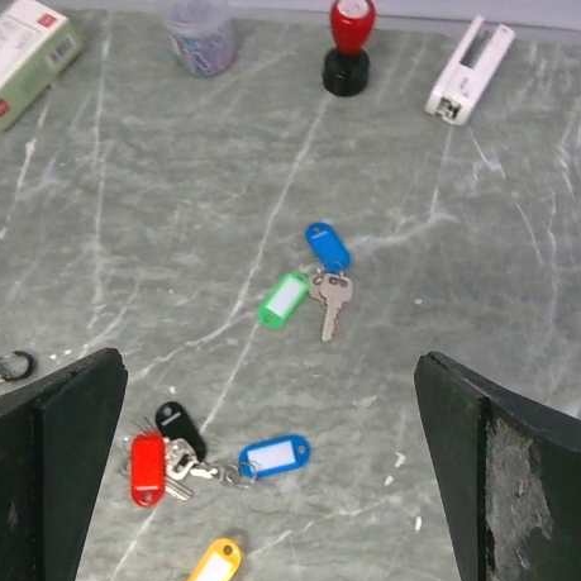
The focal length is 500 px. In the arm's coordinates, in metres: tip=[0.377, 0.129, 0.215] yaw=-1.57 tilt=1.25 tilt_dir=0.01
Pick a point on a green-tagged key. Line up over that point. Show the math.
Green-tagged key: pixel (291, 290)
Spot straight below the gripper: (294, 431)
Offset right in the image: about -0.002 m
Offset up in the image: about 0.103 m
Image right, in the arm's axes = (cos(yaw), sin(yaw)) = (cos(-1.57), sin(-1.57)) = (0.001, -1.000)
Image up, in the arm's axes = (-sin(yaw), cos(yaw)) = (1.000, 0.001)
Move = offset right * image right + offset up * image up = -0.002 * (0.001, -1.000) + 0.103 * (1.000, 0.001) = (0.103, 0.002) m
Target = tip + move = (0.377, 0.129) + (0.103, 0.002) = (0.480, 0.131) m
Length of the move = sqrt(0.103^2 + 0.002^2) = 0.103 m
Already lined up (within 0.02 m)? 0.103 >= 0.02, so no
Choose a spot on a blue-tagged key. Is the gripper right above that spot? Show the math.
Blue-tagged key: pixel (282, 455)
Spot straight below the gripper: (294, 431)
Offset right in the image: about -0.008 m
Offset up in the image: about -0.016 m
Image right, in the arm's axes = (cos(yaw), sin(yaw)) = (cos(-1.57), sin(-1.57)) = (0.001, -1.000)
Image up, in the arm's axes = (-sin(yaw), cos(yaw)) = (1.000, 0.001)
Move = offset right * image right + offset up * image up = -0.008 * (0.001, -1.000) + (-0.016) * (1.000, 0.001) = (-0.016, 0.008) m
Target = tip + move = (0.377, 0.129) + (-0.016, 0.008) = (0.361, 0.137) m
Length of the move = sqrt((-0.016)^2 + 0.008^2) = 0.018 m
Lined up (within 0.02 m)? 0.018 < 0.02, so yes
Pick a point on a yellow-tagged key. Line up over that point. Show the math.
Yellow-tagged key: pixel (218, 566)
Spot straight below the gripper: (294, 431)
Offset right in the image: about -0.047 m
Offset up in the image: about -0.083 m
Image right, in the arm's axes = (cos(yaw), sin(yaw)) = (cos(-1.57), sin(-1.57)) = (0.001, -1.000)
Image up, in the arm's axes = (-sin(yaw), cos(yaw)) = (1.000, 0.001)
Move = offset right * image right + offset up * image up = -0.047 * (0.001, -1.000) + (-0.083) * (1.000, 0.001) = (-0.083, 0.047) m
Target = tip + move = (0.377, 0.129) + (-0.083, 0.047) = (0.294, 0.176) m
Length of the move = sqrt((-0.083)^2 + 0.047^2) = 0.095 m
Already lined up (within 0.02 m)? 0.095 >= 0.02, so no
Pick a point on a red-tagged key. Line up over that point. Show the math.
Red-tagged key: pixel (147, 458)
Spot straight below the gripper: (294, 431)
Offset right in the image: about -0.098 m
Offset up in the image: about -0.019 m
Image right, in the arm's axes = (cos(yaw), sin(yaw)) = (cos(-1.57), sin(-1.57)) = (0.001, -1.000)
Image up, in the arm's axes = (-sin(yaw), cos(yaw)) = (1.000, 0.001)
Move = offset right * image right + offset up * image up = -0.098 * (0.001, -1.000) + (-0.019) * (1.000, 0.001) = (-0.019, 0.098) m
Target = tip + move = (0.377, 0.129) + (-0.019, 0.098) = (0.358, 0.227) m
Length of the move = sqrt((-0.019)^2 + 0.098^2) = 0.100 m
Already lined up (within 0.02 m)? 0.100 >= 0.02, so no
